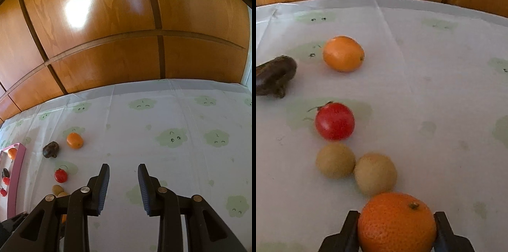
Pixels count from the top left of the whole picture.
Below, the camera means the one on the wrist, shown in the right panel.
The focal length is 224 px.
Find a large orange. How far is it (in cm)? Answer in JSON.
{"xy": [396, 235], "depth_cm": 9.2}
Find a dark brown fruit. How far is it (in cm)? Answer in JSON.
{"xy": [270, 80], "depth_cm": 14.9}
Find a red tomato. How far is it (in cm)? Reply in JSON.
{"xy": [334, 121], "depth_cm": 14.4}
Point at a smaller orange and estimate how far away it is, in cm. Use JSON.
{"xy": [343, 53], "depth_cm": 18.2}
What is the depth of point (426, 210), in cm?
10.3
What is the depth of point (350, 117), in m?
0.151
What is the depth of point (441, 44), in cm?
25.9
